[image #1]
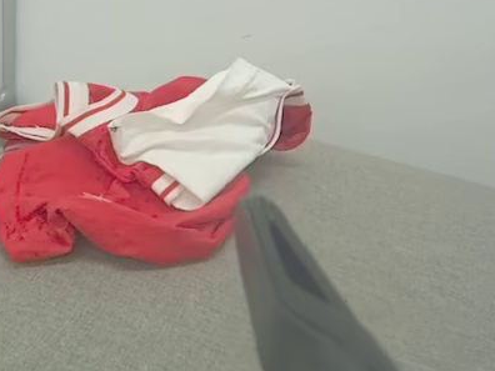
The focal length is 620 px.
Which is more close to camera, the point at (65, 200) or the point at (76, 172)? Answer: the point at (65, 200)
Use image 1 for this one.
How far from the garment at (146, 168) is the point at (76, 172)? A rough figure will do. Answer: 4 cm
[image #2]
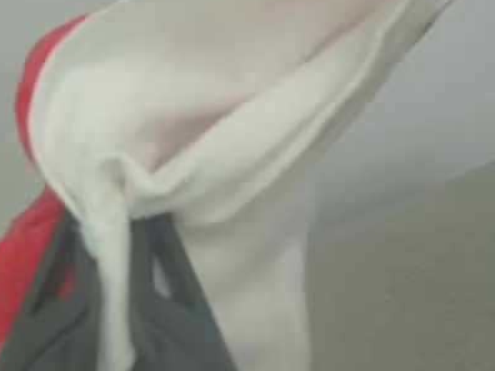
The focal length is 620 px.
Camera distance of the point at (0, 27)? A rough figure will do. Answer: 38 cm
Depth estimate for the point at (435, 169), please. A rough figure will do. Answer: 73 cm
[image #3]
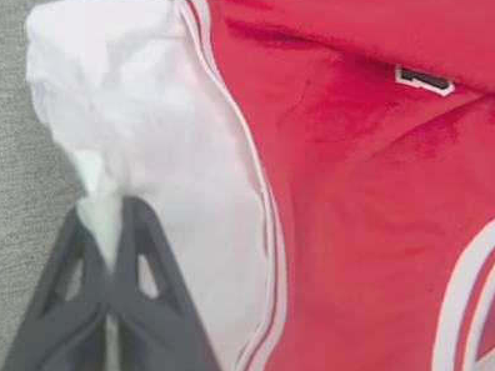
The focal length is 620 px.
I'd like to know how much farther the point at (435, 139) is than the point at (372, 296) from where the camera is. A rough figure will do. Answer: 3 cm
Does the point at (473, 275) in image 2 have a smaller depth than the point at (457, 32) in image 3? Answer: no
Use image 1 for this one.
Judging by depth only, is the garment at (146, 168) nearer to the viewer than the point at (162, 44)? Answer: yes
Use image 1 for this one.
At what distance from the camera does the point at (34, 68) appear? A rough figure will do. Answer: 85 cm
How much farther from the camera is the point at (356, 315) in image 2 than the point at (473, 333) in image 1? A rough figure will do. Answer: 11 cm
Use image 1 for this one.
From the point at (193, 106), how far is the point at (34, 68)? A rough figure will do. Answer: 52 cm
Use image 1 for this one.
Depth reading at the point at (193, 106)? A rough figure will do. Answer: 42 cm
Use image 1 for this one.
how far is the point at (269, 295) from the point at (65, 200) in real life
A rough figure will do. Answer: 27 cm
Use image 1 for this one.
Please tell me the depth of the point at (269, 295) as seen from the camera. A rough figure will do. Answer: 9 cm
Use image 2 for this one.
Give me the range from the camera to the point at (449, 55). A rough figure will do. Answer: 64 cm
